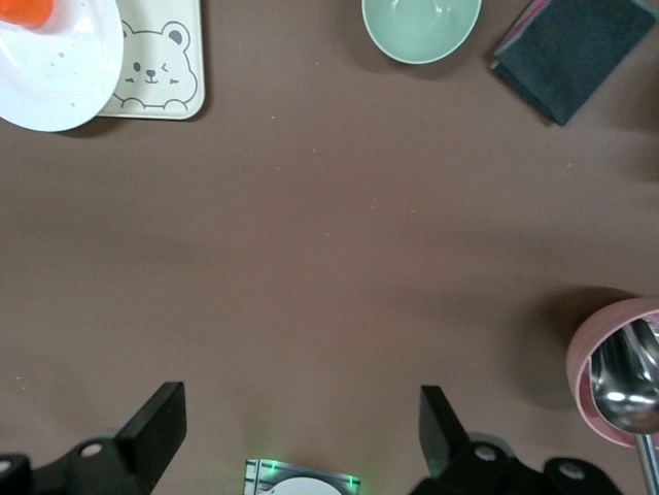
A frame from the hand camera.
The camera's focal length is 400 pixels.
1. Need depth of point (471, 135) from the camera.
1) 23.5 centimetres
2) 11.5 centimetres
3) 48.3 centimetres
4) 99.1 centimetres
3
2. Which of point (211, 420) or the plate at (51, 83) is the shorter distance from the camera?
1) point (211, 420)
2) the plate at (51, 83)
2
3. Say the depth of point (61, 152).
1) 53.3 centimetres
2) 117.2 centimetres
1
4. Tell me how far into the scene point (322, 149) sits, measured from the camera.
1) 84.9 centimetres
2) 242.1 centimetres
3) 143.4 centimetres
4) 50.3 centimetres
4
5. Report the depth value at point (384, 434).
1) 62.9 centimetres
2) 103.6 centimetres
1
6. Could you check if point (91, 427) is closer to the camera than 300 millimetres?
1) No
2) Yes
1
